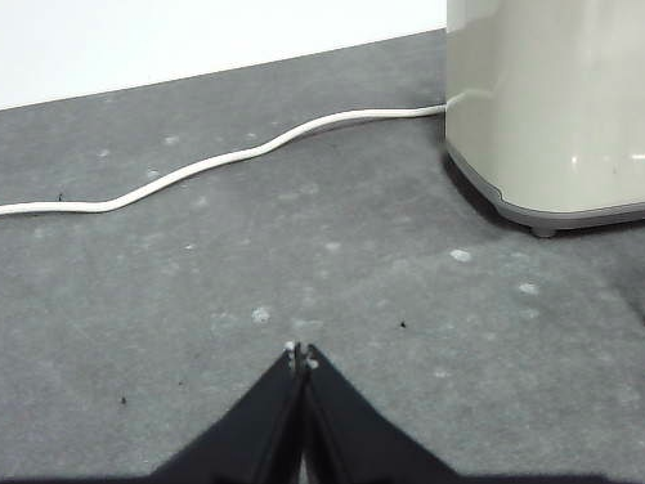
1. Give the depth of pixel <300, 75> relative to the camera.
67.2cm.
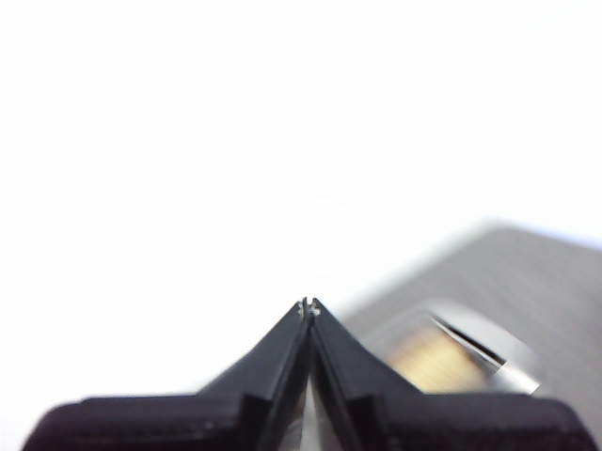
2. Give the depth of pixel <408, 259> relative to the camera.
105.8cm.
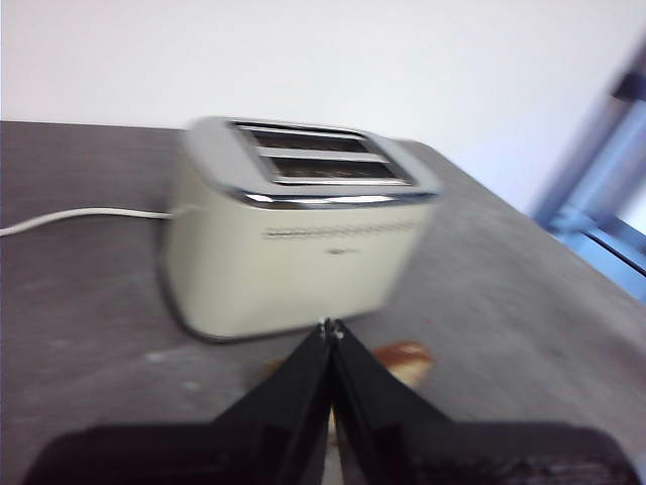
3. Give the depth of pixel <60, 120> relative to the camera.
70.4cm.
